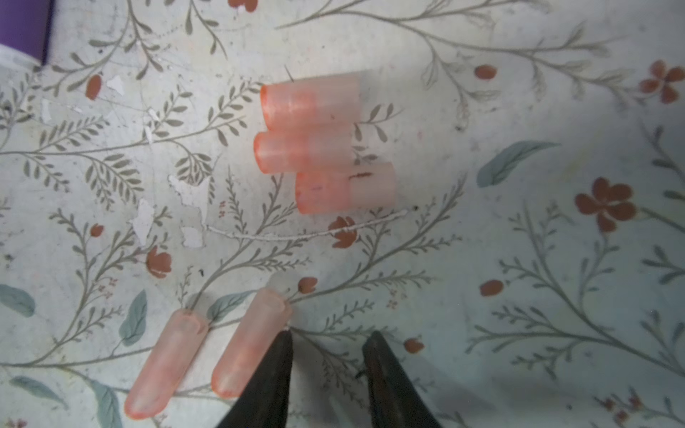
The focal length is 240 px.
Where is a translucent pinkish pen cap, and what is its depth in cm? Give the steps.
Position in the image: (186, 329)
Endpoints: (148, 357), (183, 376)
Apparent size = √((183 - 148)² + (376 - 357)²) = 40 px
Physical size ≈ 1.5 cm
Depth = focal length · physical size / apparent size = 240 · 1.5 / 40 = 9.0 cm
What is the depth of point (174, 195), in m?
0.104
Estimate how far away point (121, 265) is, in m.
0.106
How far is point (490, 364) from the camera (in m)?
0.092
